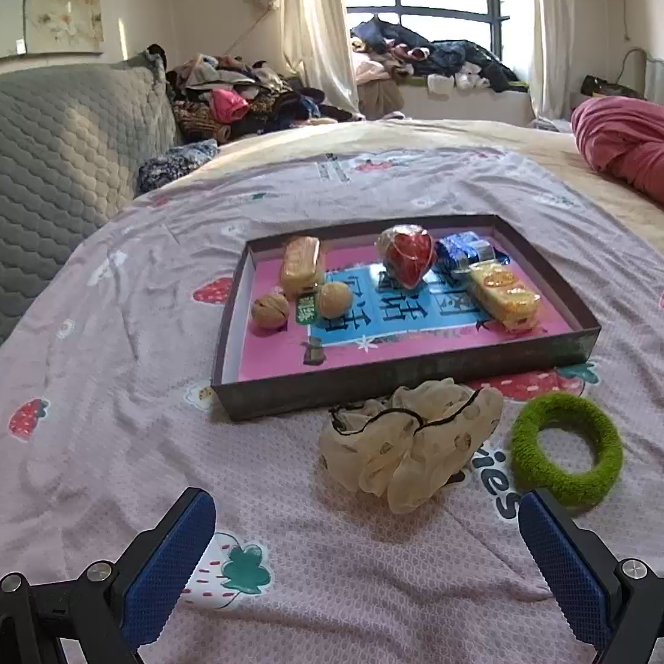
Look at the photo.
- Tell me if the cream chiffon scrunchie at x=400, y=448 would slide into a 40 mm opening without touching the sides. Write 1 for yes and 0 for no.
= 0
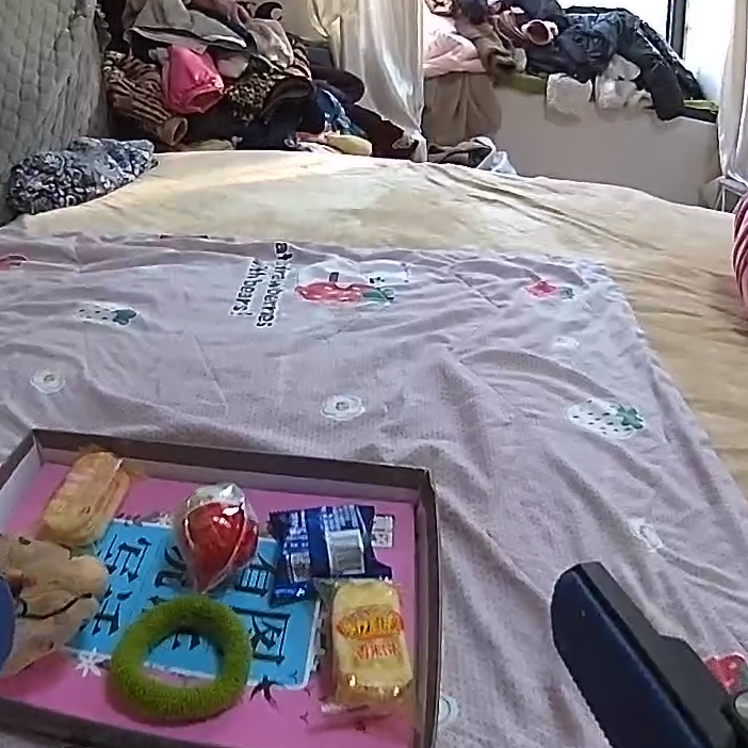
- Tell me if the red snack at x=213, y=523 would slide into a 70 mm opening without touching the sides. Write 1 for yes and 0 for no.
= 1
